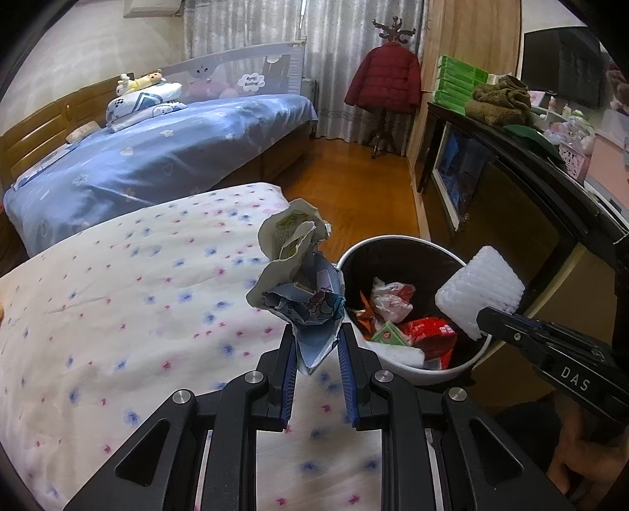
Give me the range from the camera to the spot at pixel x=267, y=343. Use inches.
7.0 inches.
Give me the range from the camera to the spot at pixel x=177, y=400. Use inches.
2.4 inches.
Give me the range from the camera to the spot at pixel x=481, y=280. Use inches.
6.0 inches.
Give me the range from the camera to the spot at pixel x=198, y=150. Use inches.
23.9 inches.
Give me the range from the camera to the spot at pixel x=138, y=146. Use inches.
17.6 inches.
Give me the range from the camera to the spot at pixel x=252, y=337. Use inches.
7.1 inches.
